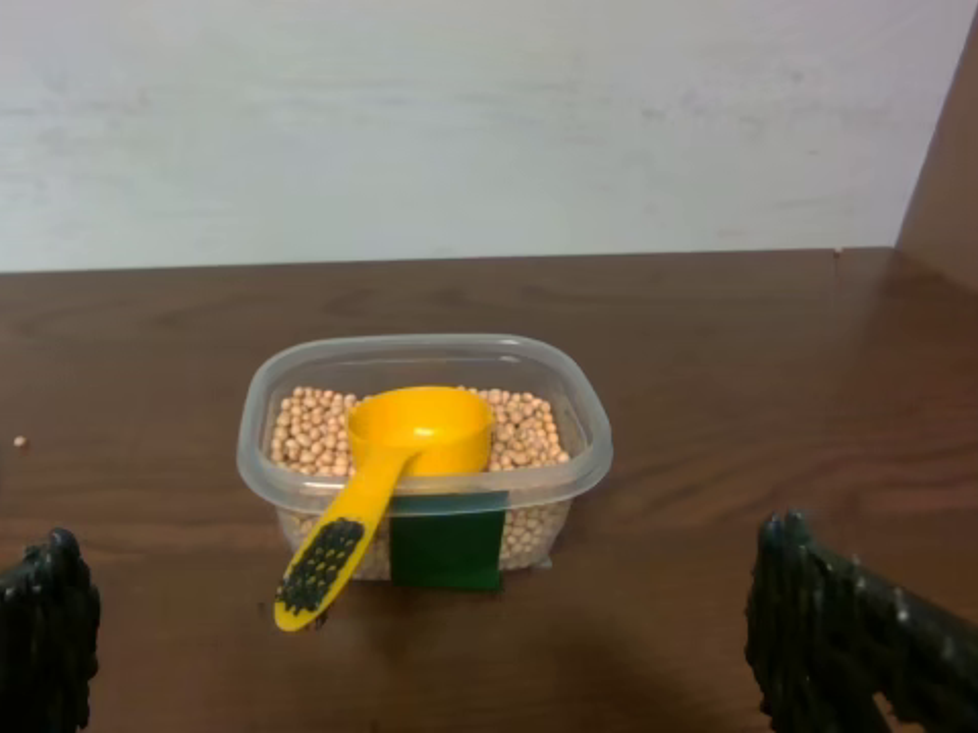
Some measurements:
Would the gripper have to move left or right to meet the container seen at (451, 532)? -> right
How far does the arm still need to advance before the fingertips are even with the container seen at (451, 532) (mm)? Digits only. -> 145
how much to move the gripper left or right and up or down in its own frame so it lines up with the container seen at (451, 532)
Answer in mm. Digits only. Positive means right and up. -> 17, -104
